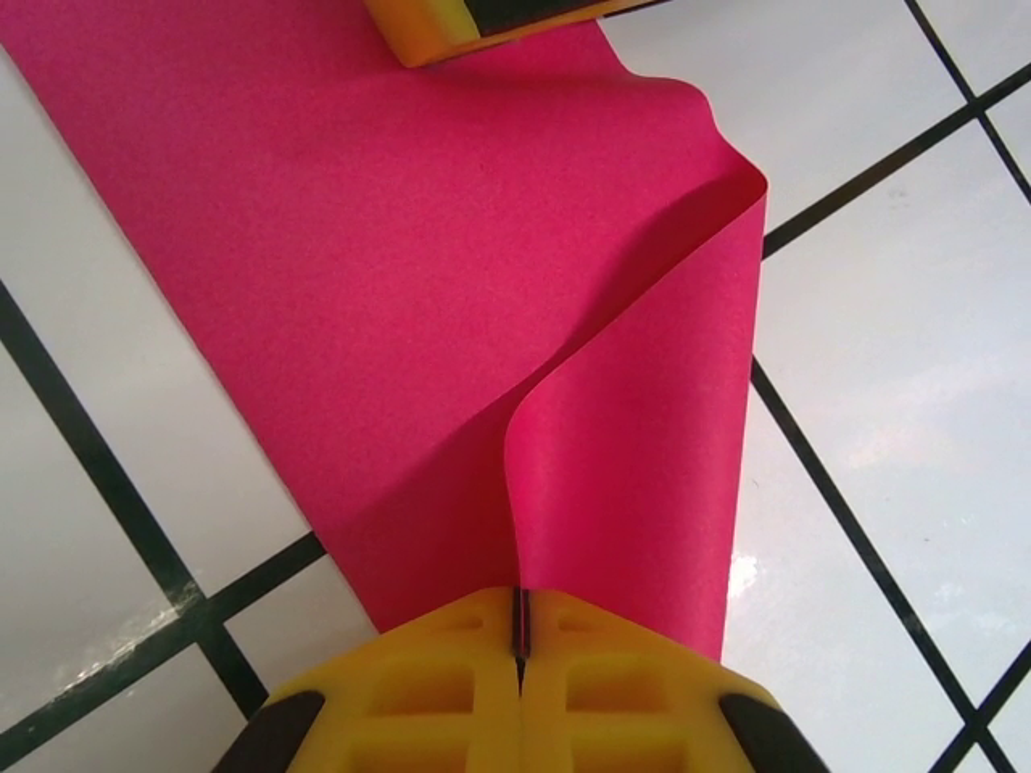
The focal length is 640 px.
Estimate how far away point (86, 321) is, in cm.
8.8
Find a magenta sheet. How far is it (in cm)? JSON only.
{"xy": [463, 281], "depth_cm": 10.4}
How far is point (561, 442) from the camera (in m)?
0.105
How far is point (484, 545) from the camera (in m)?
0.098
